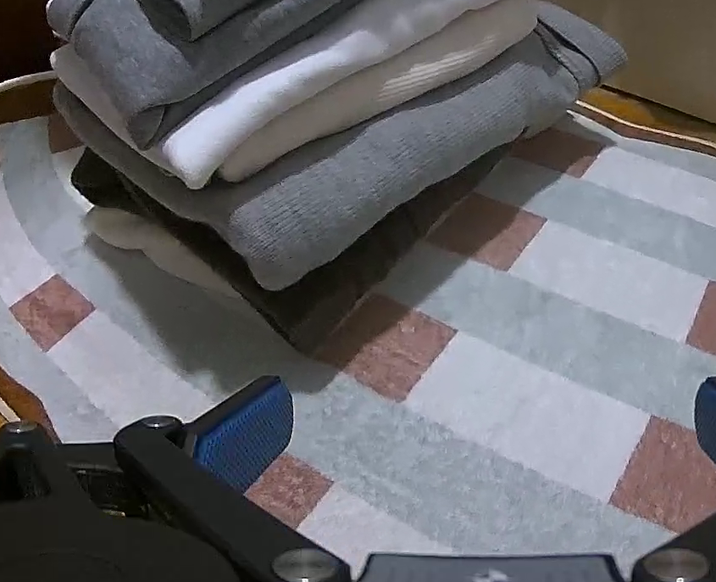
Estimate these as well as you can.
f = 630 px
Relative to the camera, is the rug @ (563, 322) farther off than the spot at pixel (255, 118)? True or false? true
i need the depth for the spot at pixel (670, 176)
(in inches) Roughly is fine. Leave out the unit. 20
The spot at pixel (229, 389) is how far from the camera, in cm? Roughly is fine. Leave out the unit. 41
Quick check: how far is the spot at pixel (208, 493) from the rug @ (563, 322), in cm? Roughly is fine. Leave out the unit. 37
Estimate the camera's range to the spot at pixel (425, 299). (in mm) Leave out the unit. 444
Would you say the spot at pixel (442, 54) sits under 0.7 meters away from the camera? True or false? true
